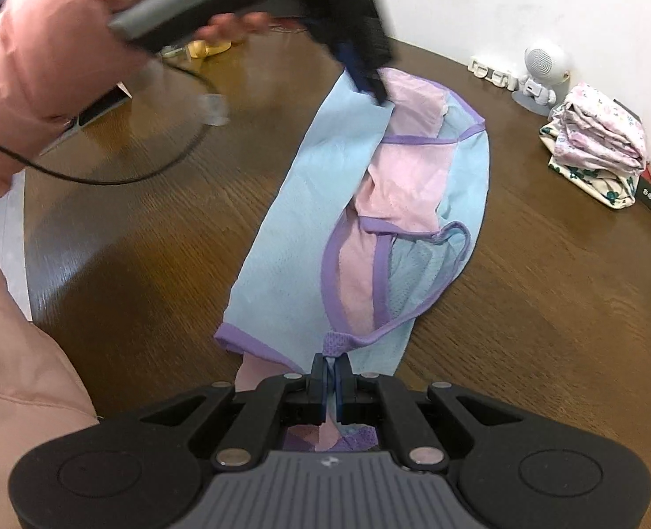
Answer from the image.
- the brown wooden table at [553, 313] camera range: 9.0 inches
- depth diff the white robot-shaped speaker at [542, 75] - the point at [597, 167]: 4.2 inches
- front-most of the point at [498, 189], the point at [361, 401]: the point at [361, 401]
- distance from camera to the point at [372, 212]: 10.8 inches
- the point at [75, 366] depth estimate: 8.1 inches
- estimated depth of the point at [465, 282]: 9.7 inches
- viewer distance to the point at [460, 236]: 10.4 inches
